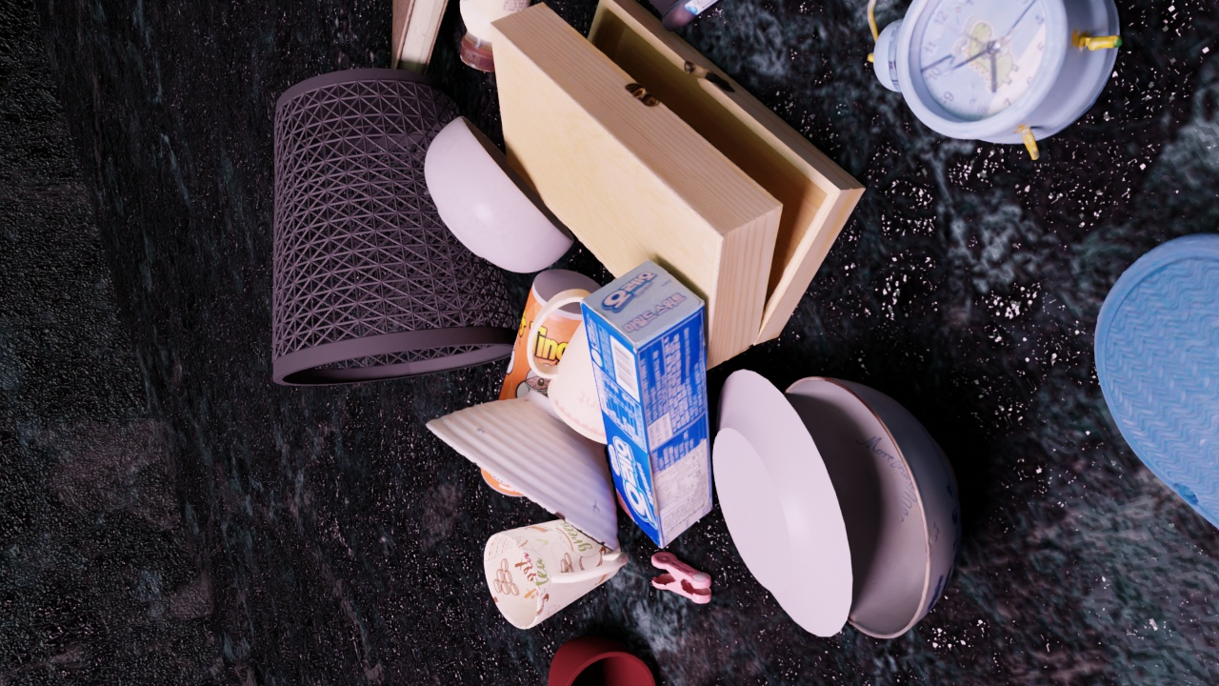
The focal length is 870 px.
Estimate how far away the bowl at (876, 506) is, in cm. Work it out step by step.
Edge pixels: (832, 377), (903, 634)
Real size ≈ 15.0 cm
Size in the image = √((903 − 832)² + (634 − 377)²) = 267 px
Distance = focal length × real size / size in the image = 870 × 15.0 / 267 = 48.9 cm
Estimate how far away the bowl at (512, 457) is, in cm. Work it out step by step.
Edge pixels: (429, 421), (619, 545)
Real size ≈ 17.8 cm
Size in the image = √((619 − 429)² + (545 − 421)²) = 227 px
Distance = focal length × real size / size in the image = 870 × 17.8 / 227 = 68.2 cm
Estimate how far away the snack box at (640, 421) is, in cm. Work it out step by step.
Edge pixels: (634, 267), (684, 529)
Real size ≈ 17.7 cm
Size in the image = √((684 − 634)² + (529 − 267)²) = 267 px
Distance = focal length × real size / size in the image = 870 × 17.7 / 267 = 57.7 cm
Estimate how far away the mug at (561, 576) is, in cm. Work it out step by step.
Edge pixels: (507, 621), (621, 550)
Real size ≈ 11.3 cm
Size in the image = √((621 − 507)² + (621 − 550)²) = 134 px
Distance = focal length × real size / size in the image = 870 × 11.3 / 134 = 73.4 cm
